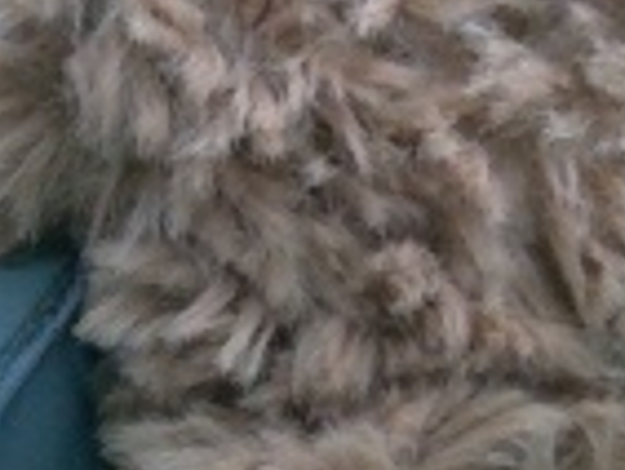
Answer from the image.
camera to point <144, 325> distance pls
About 8.7 cm.
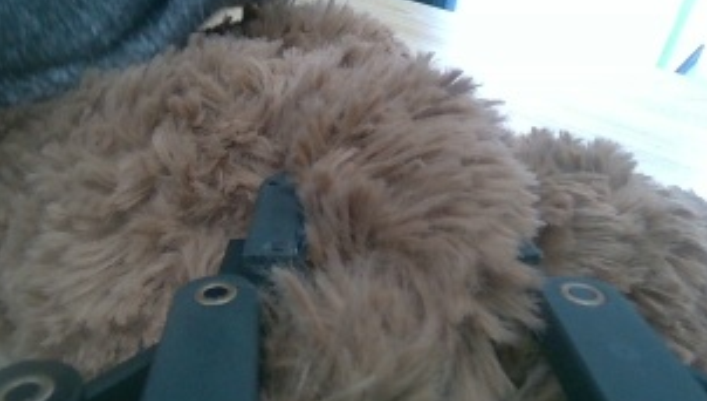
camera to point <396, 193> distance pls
About 8.6 cm.
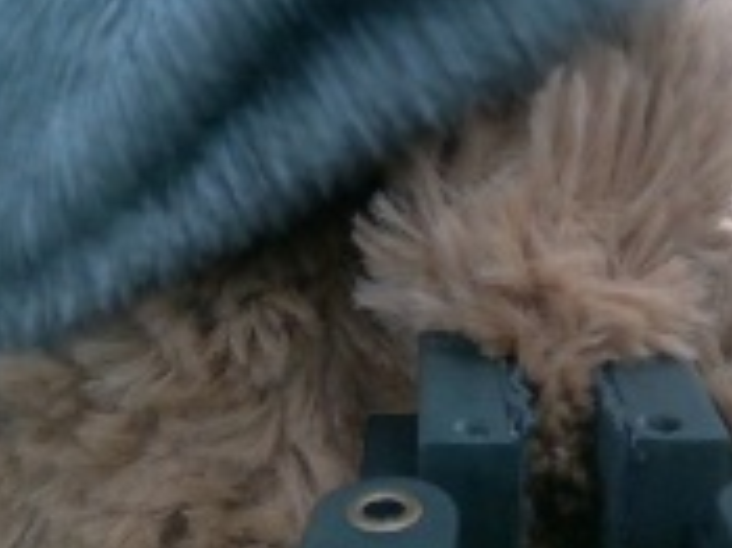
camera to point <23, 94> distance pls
About 13.9 cm.
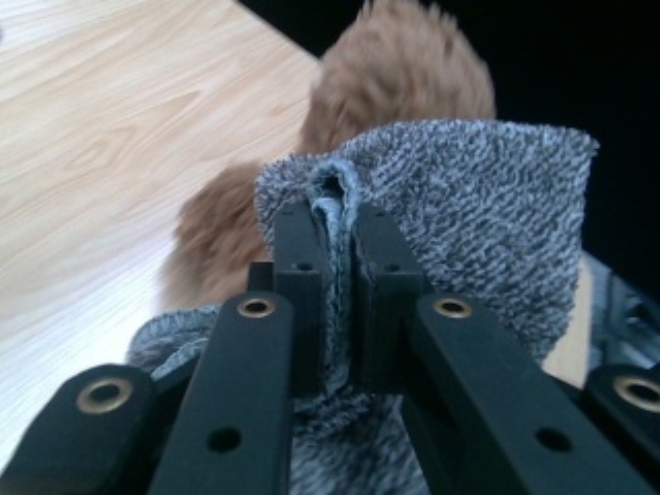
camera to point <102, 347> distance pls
About 21.6 cm.
